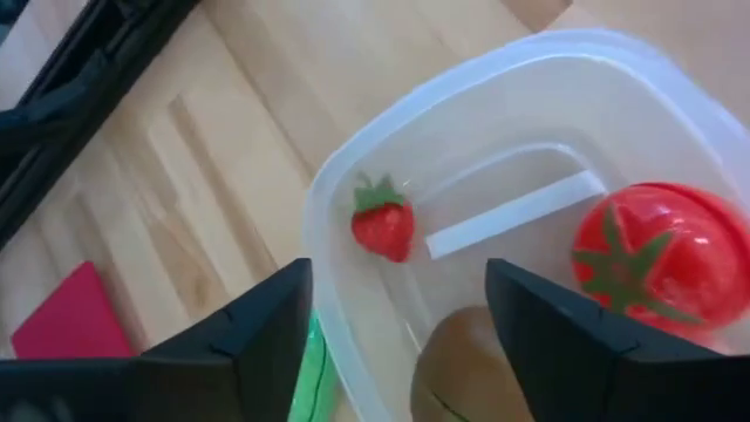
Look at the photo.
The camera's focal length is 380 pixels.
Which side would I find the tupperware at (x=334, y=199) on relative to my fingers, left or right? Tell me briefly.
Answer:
The tupperware at (x=334, y=199)? left.
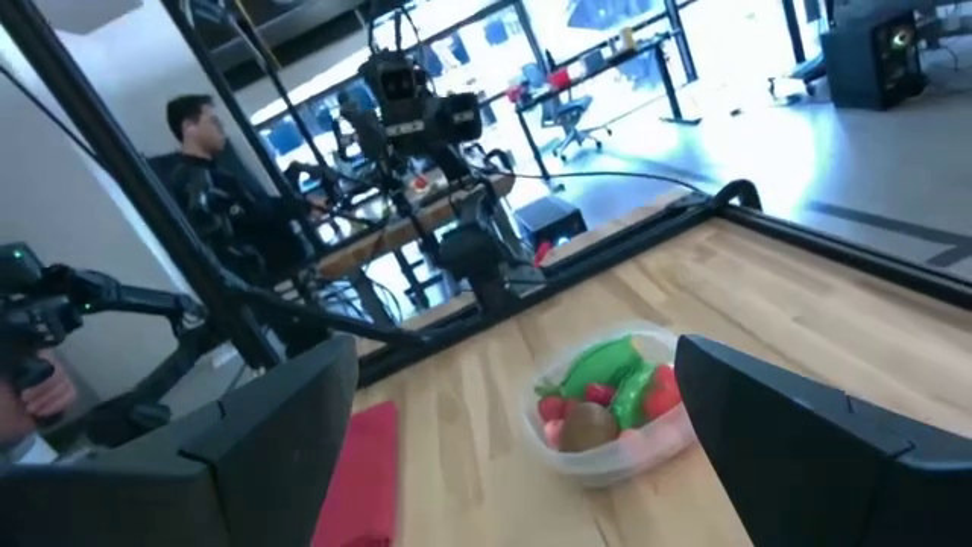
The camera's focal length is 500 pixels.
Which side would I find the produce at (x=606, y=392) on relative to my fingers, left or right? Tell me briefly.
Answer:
The produce at (x=606, y=392)? right.
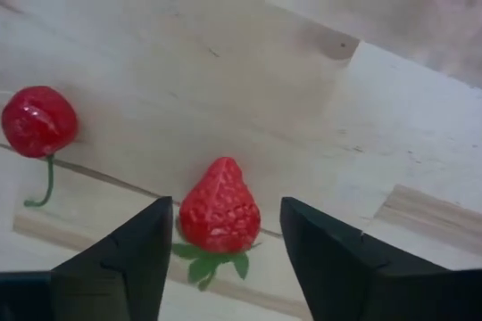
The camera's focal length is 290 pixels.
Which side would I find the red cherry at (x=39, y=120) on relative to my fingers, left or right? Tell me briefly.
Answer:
The red cherry? left.
